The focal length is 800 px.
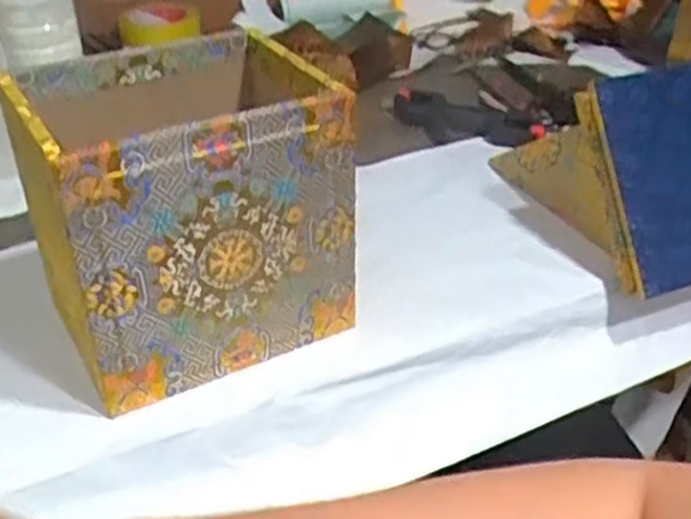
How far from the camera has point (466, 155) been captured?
0.81 meters

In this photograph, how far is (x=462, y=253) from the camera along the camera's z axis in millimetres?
674

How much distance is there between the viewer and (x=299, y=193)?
50.6cm

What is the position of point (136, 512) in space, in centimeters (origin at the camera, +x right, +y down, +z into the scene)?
(-13.6, 16.5, 52.3)

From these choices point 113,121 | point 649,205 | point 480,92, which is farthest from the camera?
point 480,92

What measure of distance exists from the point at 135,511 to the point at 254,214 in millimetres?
209

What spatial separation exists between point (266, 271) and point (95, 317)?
0.11 m

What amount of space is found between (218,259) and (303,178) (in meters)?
0.07

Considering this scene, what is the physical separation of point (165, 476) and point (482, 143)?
0.49 meters

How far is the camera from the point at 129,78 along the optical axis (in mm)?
560

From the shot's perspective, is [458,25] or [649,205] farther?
[458,25]

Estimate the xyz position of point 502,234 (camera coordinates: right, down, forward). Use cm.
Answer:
(13.8, -2.2, 70.1)

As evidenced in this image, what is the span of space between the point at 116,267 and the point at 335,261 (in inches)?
5.95

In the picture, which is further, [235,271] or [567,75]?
[567,75]

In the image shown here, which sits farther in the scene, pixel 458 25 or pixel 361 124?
pixel 458 25

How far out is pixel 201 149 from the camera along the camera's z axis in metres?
0.46

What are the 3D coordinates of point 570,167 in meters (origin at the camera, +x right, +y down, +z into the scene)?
(0.192, -0.078, 0.684)

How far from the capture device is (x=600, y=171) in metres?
0.64

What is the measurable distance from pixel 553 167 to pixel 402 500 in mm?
455

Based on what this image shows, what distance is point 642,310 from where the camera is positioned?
0.64 m

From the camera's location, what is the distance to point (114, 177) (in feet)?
1.43

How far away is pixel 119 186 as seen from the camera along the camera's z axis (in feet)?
1.44

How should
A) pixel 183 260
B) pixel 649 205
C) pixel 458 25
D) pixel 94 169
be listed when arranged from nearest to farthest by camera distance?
pixel 94 169 < pixel 183 260 < pixel 649 205 < pixel 458 25
